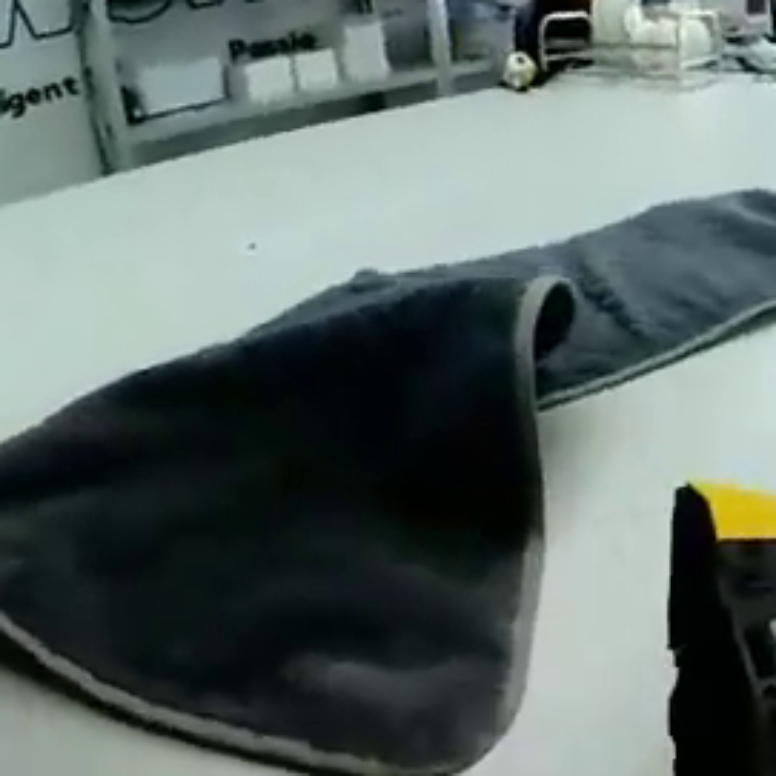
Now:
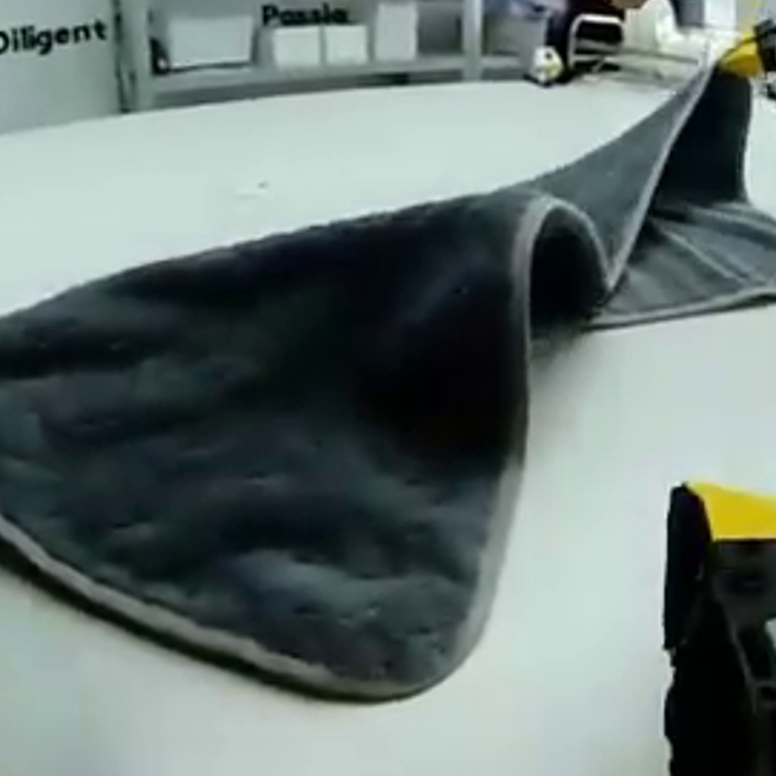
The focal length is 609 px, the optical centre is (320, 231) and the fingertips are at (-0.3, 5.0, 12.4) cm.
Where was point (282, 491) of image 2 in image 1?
[317, 591]
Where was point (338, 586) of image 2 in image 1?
[380, 679]
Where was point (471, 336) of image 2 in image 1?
[481, 421]
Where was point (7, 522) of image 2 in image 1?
[55, 656]
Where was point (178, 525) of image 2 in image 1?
[222, 636]
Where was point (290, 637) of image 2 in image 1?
[340, 733]
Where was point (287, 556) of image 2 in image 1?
[329, 656]
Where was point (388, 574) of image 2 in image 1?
[427, 661]
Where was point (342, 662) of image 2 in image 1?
[391, 751]
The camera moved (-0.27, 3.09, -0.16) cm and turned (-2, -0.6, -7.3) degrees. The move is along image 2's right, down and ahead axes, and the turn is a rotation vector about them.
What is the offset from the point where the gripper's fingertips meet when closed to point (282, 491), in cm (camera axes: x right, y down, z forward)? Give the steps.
Same point in image 1: (317, 591)
Lens distortion: too large to triangulate
Depth ≈ 19.5 cm
Right of the camera ≈ -1.3 cm
Down from the camera ≈ 8.9 cm
From the fingertips = (right, down, depth) − fingertips = (-1.3, 8.9, 19.5) − (-0.3, 5.0, 12.4) = (-1.0, 3.9, 7.1) cm
Between the fingers? no
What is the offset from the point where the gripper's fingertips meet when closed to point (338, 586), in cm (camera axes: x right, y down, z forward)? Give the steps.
Same point in image 1: (380, 679)
Lens distortion: too large to triangulate
Depth ≈ 15.7 cm
Right of the camera ≈ 0.5 cm
Down from the camera ≈ 10.4 cm
From the fingertips = (right, down, depth) − fingertips = (0.5, 10.4, 15.7) − (-0.3, 5.0, 12.4) = (0.8, 5.4, 3.3) cm
Between the fingers? no
